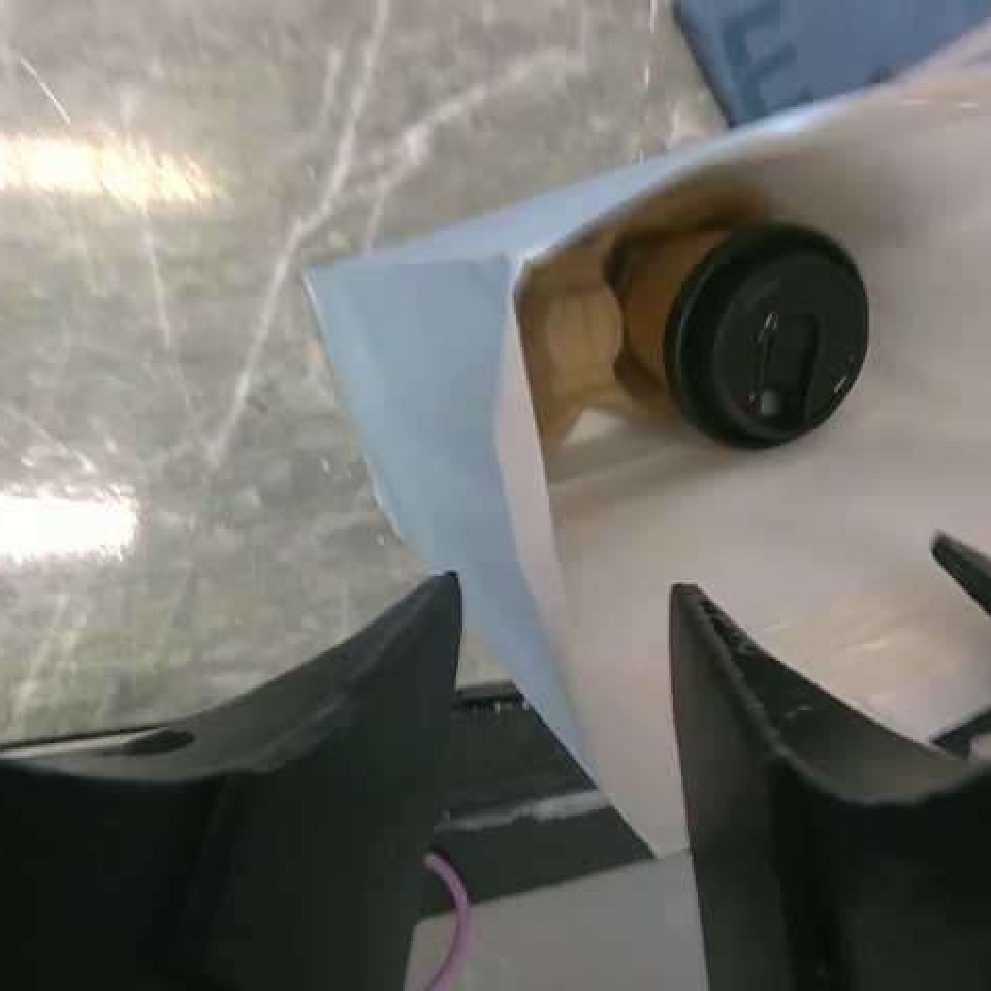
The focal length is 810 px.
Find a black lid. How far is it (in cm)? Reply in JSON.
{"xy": [766, 341], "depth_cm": 30.1}
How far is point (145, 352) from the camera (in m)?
0.329
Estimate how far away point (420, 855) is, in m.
0.119
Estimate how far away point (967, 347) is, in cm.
29.9
